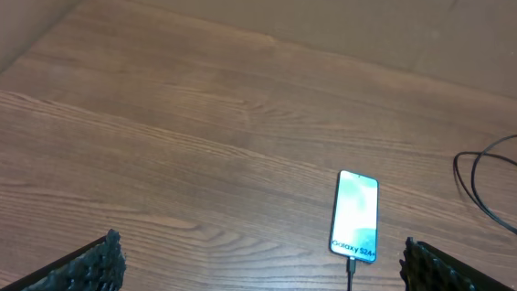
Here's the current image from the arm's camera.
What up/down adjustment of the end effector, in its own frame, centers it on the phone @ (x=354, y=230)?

The gripper should go 26.8 centimetres down.

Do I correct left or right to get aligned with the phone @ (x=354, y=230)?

Should be right.

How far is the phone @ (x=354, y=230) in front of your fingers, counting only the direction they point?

31.3 centimetres in the pointing direction.

